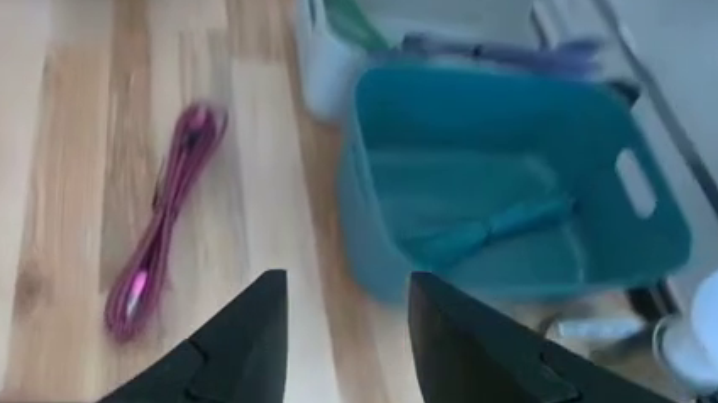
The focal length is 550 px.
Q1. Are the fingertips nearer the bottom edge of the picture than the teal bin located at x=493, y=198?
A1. Yes.

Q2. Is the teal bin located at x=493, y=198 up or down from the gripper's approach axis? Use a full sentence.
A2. To aim directly at the teal bin located at x=493, y=198, the end effector must shift, in its own frame, down.

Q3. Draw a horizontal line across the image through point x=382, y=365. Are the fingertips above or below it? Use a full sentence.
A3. In the image, the fingertips are above point x=382, y=365.

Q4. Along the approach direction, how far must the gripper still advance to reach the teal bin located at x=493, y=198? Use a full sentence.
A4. For the fingertips to be even with the teal bin, the arm must advance 0.280 m.

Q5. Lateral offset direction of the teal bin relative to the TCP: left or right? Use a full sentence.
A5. Relative to my fingers, the teal bin is on my right.

